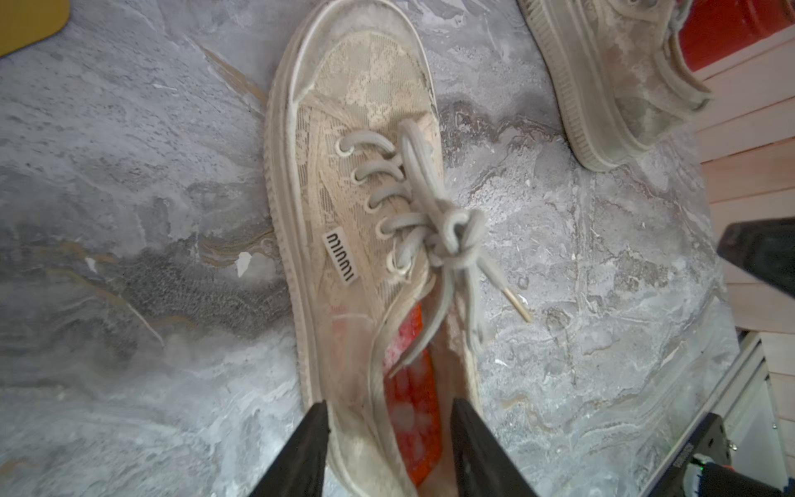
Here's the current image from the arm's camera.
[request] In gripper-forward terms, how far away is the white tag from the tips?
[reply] 5.2 cm
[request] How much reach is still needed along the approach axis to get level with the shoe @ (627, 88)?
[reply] 20.0 cm
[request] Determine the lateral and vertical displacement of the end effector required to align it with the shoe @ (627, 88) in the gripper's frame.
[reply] right by 19.6 cm, up by 9.9 cm
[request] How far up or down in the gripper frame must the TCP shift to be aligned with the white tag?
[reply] up by 3.7 cm
